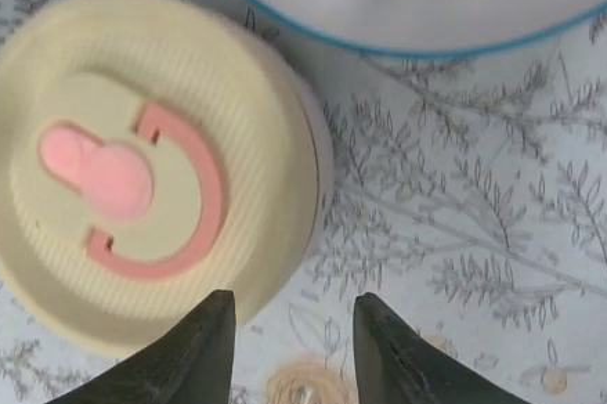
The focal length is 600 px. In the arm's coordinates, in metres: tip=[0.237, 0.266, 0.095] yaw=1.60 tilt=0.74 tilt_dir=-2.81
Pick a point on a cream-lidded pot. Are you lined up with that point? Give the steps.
Cream-lidded pot: pixel (150, 159)
Spot straight below the gripper: (355, 240)
Error right in the picture ~ -0.052 m
Error up in the picture ~ 0.035 m
Picture right, in the arm's axes = (cos(yaw), sin(yaw)) = (cos(1.60), sin(1.60)) = (-0.029, 1.000)
Picture up, in the arm's axes = (-sin(yaw), cos(yaw)) = (-1.000, -0.029)
Move = error right * picture right + error up * picture up = -0.052 * (-0.029, 1.000) + 0.035 * (-1.000, -0.029) = (-0.033, -0.053) m
New position = tip + move = (0.237, 0.266) + (-0.033, -0.053) = (0.204, 0.213) m
Length of the move = sqrt((-0.033)**2 + (-0.053)**2) = 0.062 m
Lined up (within 0.02 m)? 0.062 >= 0.02, so no
